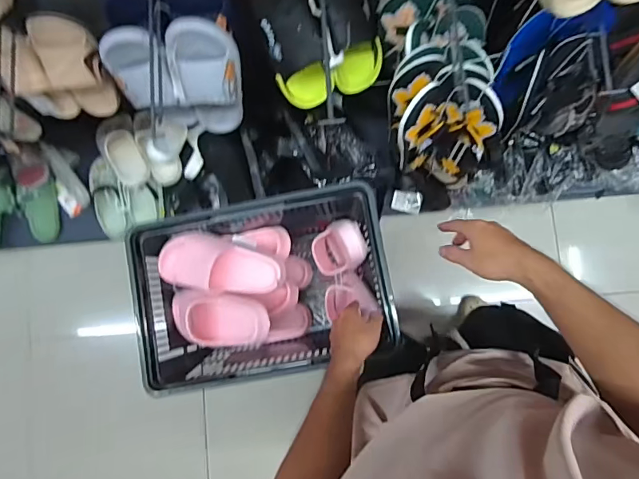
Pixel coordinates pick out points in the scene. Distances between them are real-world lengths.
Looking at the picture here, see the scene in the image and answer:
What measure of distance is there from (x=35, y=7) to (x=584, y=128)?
1.350 meters

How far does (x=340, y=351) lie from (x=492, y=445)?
0.331 metres

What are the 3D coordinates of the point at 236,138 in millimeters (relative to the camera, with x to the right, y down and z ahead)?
(-236, -288, 1282)

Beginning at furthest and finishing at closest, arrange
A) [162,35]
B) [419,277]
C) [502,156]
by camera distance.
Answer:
[419,277] → [502,156] → [162,35]

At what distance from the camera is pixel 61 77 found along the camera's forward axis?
0.945 meters

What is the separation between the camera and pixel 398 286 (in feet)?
7.014

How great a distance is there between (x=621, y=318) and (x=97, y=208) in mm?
1501

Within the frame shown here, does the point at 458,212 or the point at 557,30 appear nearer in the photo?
the point at 557,30

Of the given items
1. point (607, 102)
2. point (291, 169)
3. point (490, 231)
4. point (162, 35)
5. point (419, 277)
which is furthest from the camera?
point (419, 277)

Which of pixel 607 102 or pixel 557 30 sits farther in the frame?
pixel 607 102

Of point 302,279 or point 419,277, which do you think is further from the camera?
point 419,277

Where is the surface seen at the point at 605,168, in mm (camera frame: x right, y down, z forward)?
(860, -215, 1351)

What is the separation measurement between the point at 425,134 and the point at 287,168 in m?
0.752

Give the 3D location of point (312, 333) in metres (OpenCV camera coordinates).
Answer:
(-0.016, 0.227, 1.086)

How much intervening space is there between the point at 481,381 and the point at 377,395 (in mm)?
195

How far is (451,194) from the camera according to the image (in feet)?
4.738

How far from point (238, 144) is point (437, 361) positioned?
0.875 meters

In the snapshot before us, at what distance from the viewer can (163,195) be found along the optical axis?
1496mm

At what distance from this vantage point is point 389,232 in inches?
82.69

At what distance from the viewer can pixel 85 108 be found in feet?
3.479

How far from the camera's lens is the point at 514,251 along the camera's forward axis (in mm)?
560

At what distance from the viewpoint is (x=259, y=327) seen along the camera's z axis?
0.818m

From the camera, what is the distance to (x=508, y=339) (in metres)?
0.718
